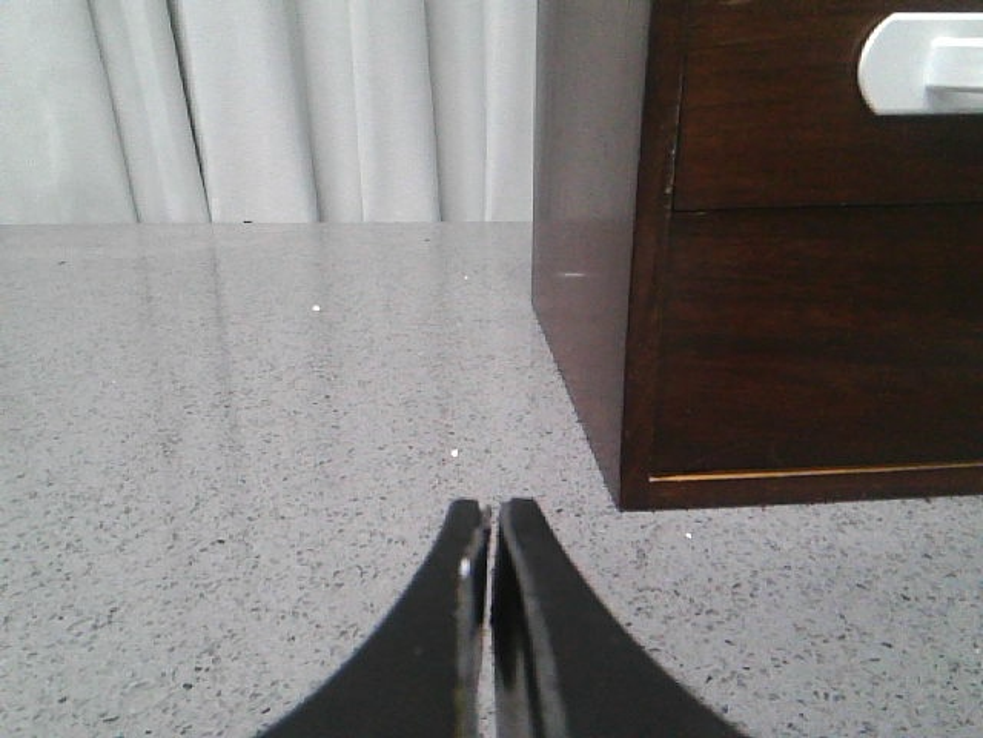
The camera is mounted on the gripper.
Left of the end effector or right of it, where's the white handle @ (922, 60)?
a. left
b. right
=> b. right
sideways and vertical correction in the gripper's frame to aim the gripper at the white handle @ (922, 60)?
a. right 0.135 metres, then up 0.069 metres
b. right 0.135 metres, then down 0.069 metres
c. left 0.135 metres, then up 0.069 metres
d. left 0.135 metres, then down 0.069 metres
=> a. right 0.135 metres, then up 0.069 metres
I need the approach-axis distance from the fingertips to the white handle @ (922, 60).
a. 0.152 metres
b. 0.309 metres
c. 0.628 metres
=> a. 0.152 metres
